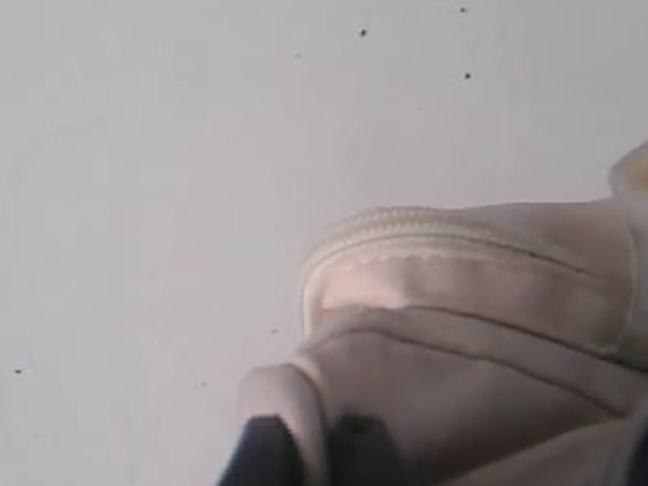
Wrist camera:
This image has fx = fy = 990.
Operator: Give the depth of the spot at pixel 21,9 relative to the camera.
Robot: 426mm.
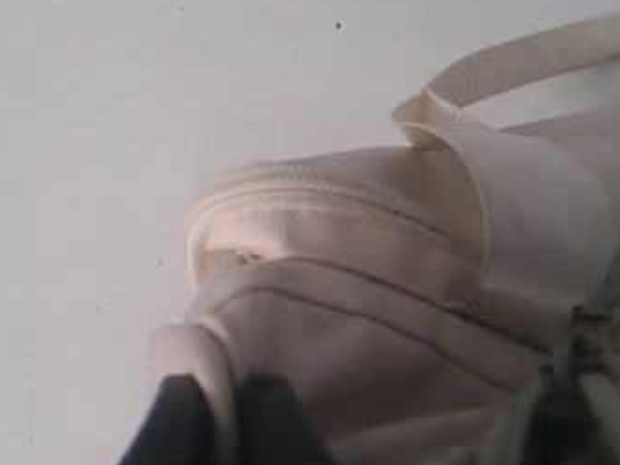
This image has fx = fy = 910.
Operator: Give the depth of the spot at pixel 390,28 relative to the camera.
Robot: 393mm.
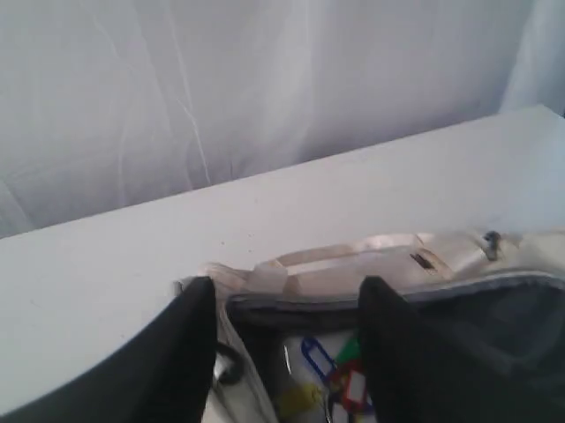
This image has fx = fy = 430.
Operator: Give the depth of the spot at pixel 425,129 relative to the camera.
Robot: 944mm.
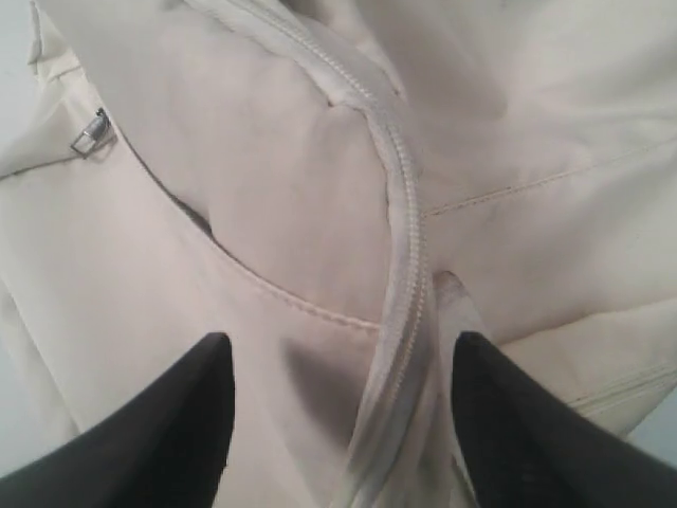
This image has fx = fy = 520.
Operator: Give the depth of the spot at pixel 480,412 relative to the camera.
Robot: 101mm.
